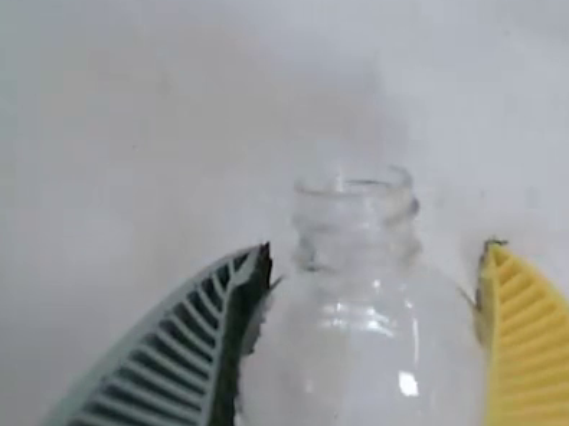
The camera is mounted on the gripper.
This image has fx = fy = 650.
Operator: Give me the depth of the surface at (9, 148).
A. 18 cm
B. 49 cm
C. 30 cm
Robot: A
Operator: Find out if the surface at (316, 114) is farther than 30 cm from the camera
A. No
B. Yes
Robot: A
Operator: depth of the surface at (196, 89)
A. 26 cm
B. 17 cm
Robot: B
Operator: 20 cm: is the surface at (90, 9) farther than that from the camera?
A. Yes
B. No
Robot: B
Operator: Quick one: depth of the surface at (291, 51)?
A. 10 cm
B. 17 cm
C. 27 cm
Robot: B
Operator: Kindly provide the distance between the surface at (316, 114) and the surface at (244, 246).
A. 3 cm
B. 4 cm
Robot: B
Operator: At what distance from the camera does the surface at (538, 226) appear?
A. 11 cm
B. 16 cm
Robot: B
